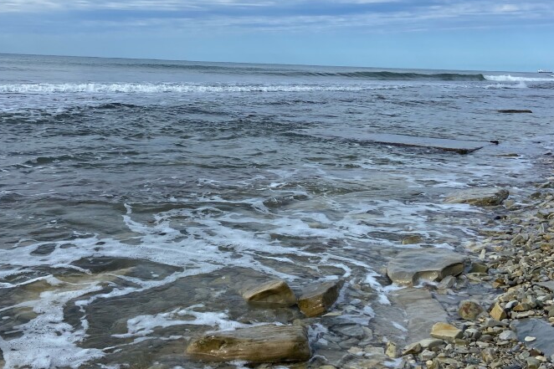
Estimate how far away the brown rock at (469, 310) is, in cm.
419.5
